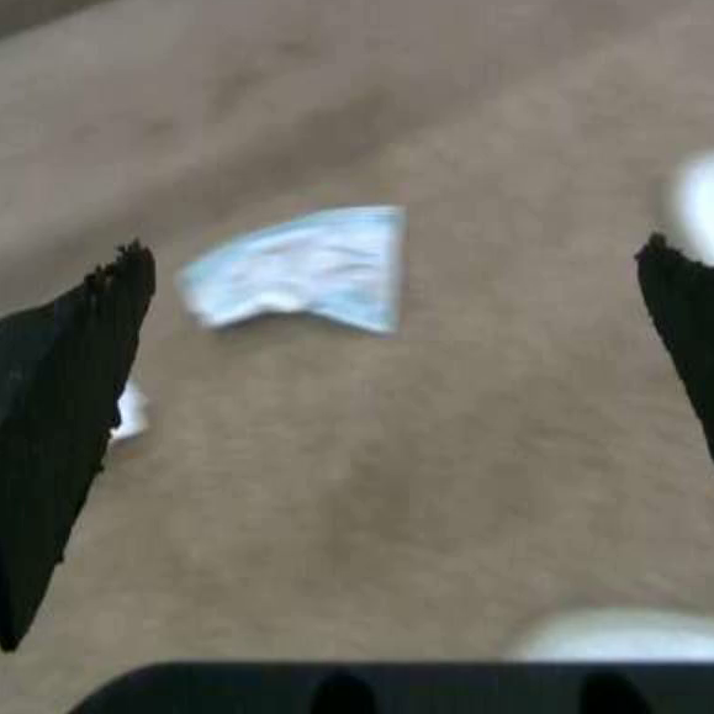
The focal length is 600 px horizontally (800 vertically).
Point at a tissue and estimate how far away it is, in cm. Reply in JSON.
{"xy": [302, 265], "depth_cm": 44.3}
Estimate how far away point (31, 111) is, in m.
0.589
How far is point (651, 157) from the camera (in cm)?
48.0
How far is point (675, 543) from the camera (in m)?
0.330
